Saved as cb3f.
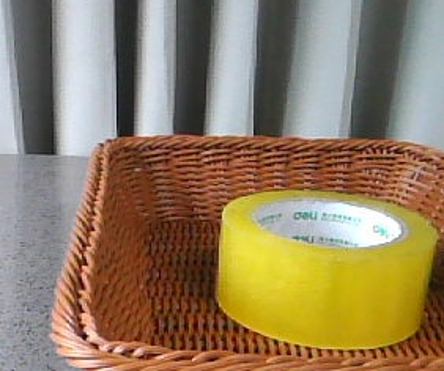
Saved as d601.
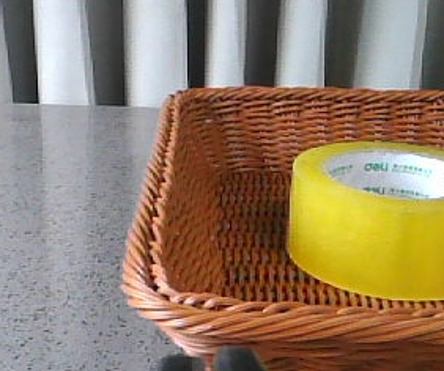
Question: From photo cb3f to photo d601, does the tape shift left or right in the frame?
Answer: Right

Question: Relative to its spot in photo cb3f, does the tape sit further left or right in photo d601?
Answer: Right

